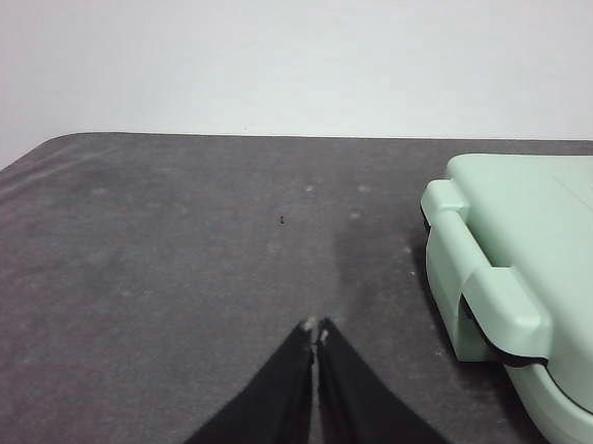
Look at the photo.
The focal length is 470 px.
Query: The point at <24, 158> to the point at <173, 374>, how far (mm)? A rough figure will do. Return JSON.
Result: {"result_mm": 483}
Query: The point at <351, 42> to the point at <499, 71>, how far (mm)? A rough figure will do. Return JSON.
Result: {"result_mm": 222}
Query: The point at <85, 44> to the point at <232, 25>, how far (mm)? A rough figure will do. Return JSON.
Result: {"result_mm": 208}
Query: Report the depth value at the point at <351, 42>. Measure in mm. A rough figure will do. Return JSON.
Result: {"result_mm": 659}
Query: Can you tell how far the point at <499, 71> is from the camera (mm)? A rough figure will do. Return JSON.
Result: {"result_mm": 674}
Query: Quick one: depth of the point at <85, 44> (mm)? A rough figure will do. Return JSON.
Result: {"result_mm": 667}
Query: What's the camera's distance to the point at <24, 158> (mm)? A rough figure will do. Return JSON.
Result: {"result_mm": 642}
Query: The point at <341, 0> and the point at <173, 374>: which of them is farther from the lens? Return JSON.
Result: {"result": "point at <341, 0>"}
